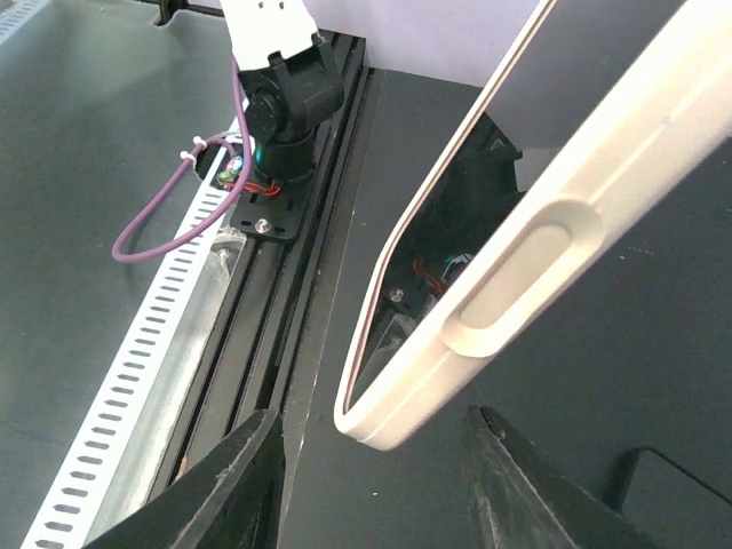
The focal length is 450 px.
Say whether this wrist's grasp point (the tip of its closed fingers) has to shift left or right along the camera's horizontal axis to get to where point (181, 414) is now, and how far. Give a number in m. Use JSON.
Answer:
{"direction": "left", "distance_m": 0.150}

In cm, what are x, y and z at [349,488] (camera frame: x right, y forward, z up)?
(-0.9, 34.6, -16.5)

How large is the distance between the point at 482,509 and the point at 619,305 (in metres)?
0.455

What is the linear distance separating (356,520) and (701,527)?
0.271m

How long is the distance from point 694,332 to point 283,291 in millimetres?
424

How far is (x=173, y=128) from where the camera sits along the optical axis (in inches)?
21.16

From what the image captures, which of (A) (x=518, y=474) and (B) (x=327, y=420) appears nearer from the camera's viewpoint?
(A) (x=518, y=474)

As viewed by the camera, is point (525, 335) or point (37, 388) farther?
point (525, 335)

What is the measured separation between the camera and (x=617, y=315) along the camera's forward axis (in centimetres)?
46.0

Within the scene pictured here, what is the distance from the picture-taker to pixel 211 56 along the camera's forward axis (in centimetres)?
62.3

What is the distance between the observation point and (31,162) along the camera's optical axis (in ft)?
1.600

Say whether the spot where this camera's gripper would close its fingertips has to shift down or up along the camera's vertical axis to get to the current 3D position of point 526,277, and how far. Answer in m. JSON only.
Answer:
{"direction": "up", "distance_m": 0.033}

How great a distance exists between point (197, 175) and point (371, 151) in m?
0.208

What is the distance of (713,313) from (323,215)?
0.433 meters

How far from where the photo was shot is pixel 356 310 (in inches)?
16.98

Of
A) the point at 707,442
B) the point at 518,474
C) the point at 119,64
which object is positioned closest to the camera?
the point at 518,474

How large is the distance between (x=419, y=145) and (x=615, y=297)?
0.952 ft

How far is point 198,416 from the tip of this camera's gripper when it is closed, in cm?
31.5

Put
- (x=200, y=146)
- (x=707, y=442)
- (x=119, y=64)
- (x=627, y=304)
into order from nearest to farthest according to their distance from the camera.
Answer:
(x=707, y=442), (x=627, y=304), (x=200, y=146), (x=119, y=64)

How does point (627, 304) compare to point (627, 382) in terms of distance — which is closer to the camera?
point (627, 382)

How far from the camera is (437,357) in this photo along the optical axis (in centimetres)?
6.8

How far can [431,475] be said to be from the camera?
0.357 m

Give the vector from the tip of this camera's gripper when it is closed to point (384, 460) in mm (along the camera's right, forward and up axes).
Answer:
(16, 264, -115)

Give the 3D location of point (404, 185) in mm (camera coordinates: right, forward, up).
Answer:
(51, 529, 106)

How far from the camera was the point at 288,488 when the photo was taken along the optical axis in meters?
0.341

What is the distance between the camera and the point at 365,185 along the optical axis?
0.523m

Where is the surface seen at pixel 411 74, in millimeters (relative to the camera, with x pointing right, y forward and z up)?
(73, 653, 295)
